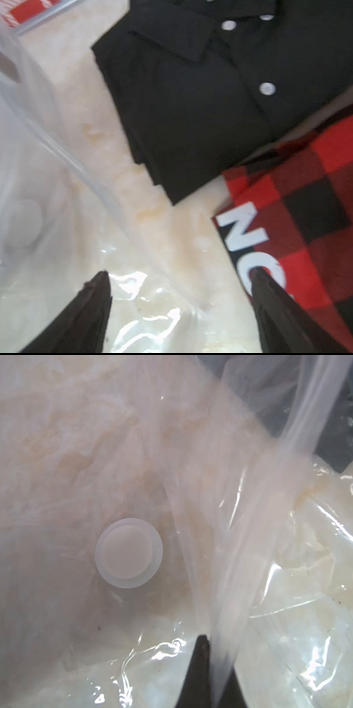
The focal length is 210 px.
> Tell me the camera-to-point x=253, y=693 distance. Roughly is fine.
16 centimetres
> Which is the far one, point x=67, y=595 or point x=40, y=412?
Point x=40, y=412
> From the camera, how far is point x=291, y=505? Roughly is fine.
17 centimetres
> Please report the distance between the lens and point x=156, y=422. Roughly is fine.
21 centimetres
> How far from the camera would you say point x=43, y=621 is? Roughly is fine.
20 centimetres
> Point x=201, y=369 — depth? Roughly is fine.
21 centimetres
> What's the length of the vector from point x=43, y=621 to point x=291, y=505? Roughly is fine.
23 centimetres
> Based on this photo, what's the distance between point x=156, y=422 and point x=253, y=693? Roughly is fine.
24 centimetres
